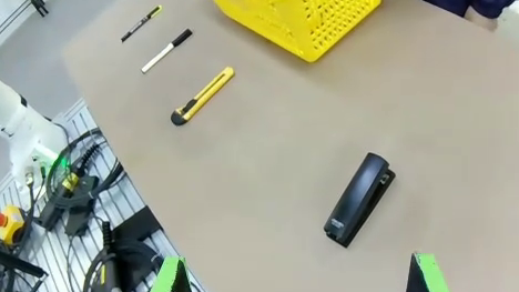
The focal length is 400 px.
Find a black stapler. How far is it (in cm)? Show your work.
Location: (373, 178)
Opposite edges: (333, 240), (384, 160)
Size in the image = √((384 − 333)² + (240 − 160)²) = 95 px
Actual size ≈ 11.8 cm
Depth = focal length × actual size / size in the image = 400 × 11.8 / 95 = 49.7 cm
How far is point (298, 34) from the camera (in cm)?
60.1
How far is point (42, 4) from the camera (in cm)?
361.0
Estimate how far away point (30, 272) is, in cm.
64.7
